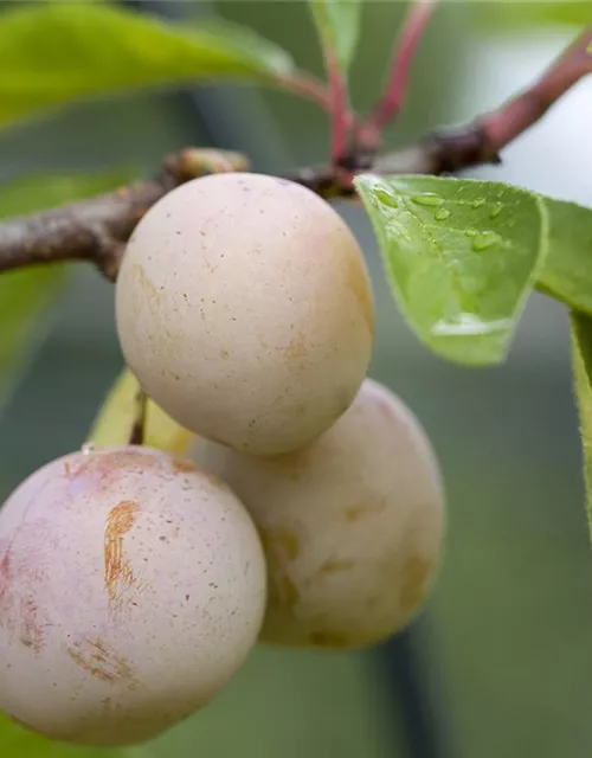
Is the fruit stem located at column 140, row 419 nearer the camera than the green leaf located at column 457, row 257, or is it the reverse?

the green leaf

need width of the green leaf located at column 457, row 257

around 21mm

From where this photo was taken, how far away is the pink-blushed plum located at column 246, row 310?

around 188mm

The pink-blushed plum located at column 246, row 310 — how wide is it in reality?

around 31mm

